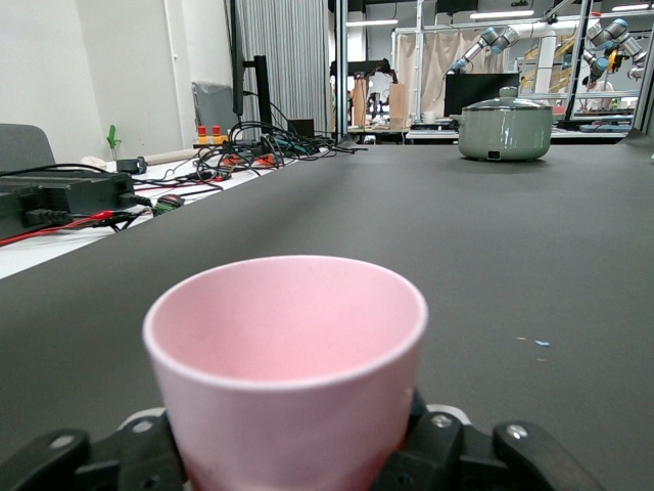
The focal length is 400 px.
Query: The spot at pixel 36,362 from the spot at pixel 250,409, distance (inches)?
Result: 8.3 inches
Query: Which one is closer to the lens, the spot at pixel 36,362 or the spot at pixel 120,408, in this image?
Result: The spot at pixel 120,408
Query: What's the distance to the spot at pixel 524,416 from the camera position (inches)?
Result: 6.9 inches
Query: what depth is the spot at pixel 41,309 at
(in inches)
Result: 11.4 inches
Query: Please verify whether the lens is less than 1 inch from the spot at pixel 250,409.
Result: No
